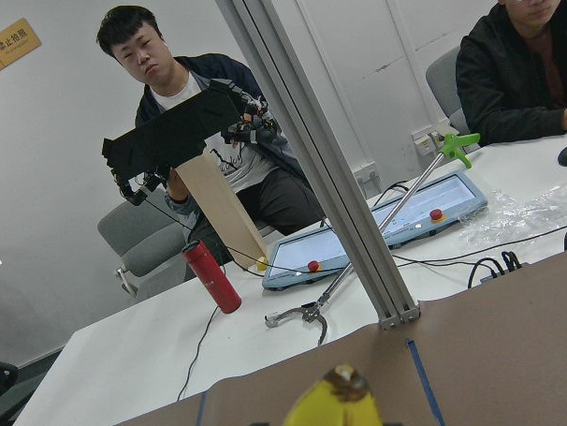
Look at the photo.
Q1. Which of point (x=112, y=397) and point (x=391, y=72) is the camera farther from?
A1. Point (x=391, y=72).

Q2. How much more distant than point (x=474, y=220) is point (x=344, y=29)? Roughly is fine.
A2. 130 centimetres.

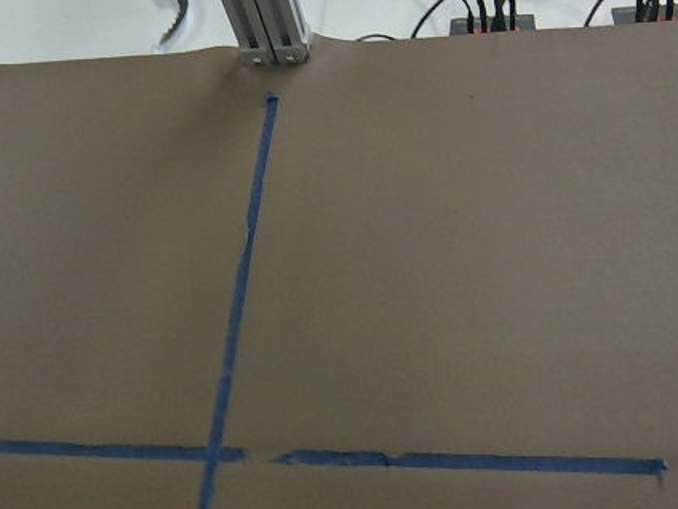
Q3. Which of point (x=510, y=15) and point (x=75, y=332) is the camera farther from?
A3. Point (x=510, y=15).

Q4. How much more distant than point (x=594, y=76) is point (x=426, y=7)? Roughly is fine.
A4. 22 centimetres.

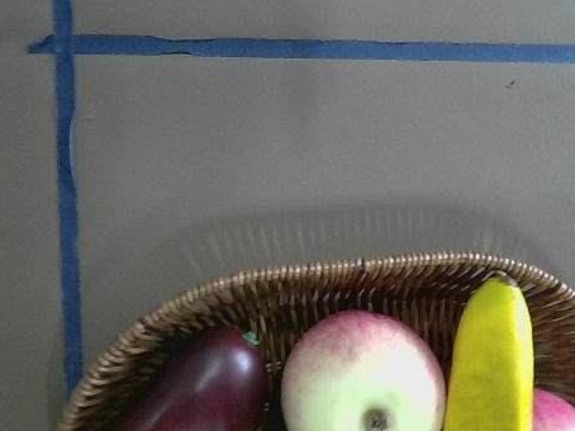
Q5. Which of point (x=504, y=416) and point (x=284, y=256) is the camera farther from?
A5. Point (x=284, y=256).

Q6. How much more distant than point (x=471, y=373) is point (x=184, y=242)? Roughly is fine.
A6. 5 centimetres.

